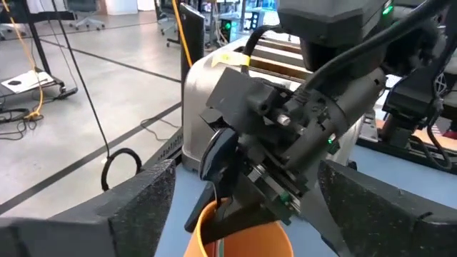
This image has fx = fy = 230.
What's the camera depth reading for the cup at (243, 239)? I need it in meters. Answer: 0.213
In the wrist camera, up or down from the end effector centerline, how far is the cup at (243, 239)? I need it in meters. Answer: 0.112 down
